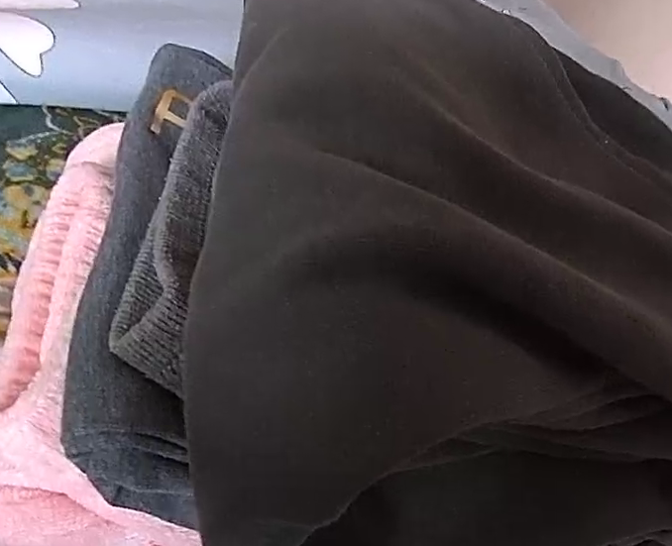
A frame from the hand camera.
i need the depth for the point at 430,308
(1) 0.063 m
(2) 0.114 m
(2)
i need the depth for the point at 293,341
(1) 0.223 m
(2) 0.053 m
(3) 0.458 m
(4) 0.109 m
(4)
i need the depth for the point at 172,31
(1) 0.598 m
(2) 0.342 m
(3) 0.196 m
(2)
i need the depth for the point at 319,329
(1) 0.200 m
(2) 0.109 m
(2)
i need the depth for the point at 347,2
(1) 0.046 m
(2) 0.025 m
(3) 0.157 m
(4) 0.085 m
(3)
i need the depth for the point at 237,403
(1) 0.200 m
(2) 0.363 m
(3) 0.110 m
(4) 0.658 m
(3)
